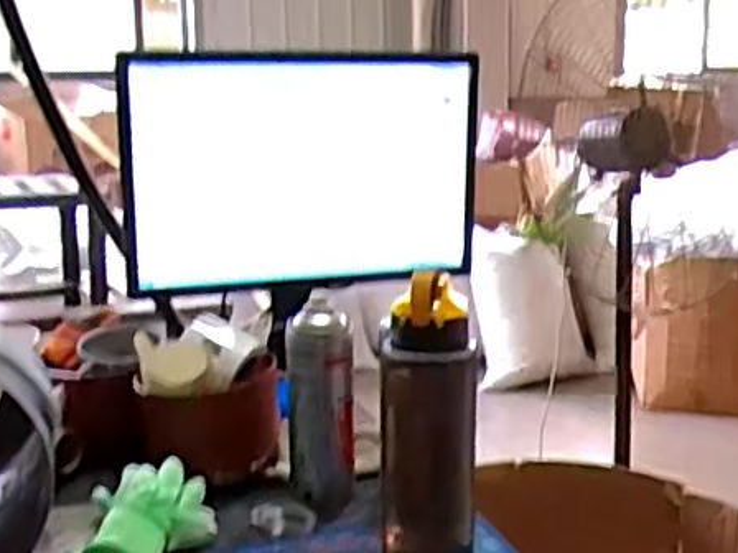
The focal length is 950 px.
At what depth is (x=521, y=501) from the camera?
150.0cm

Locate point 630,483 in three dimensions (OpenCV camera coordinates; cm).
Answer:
(41.6, 32.9, 150.3)

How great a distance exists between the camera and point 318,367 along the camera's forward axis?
0.873m

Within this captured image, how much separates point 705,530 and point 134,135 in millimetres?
1054

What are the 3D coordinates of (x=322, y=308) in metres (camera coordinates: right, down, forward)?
(-0.044, 0.030, 0.881)

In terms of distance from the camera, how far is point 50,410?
631 mm

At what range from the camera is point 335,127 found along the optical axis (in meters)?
1.117

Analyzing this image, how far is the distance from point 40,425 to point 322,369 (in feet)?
1.015

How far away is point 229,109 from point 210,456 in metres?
0.379

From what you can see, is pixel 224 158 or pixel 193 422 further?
pixel 224 158

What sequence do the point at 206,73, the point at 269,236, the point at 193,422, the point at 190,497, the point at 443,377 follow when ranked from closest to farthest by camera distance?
the point at 443,377, the point at 190,497, the point at 193,422, the point at 206,73, the point at 269,236

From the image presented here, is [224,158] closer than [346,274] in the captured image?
Yes

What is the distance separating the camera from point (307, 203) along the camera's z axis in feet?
3.760

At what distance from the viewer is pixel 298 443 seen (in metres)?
0.909

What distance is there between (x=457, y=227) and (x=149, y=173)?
386 mm

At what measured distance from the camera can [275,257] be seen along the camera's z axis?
1.157 metres

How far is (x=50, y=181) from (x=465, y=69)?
1.126 m

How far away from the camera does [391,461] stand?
0.759m

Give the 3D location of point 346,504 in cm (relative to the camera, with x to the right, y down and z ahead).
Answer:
(-2.2, 22.1, 91.7)

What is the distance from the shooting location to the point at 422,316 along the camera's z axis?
711mm

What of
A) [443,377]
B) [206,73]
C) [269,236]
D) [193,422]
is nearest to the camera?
[443,377]

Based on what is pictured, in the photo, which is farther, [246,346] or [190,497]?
[246,346]

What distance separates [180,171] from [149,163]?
4.1 cm
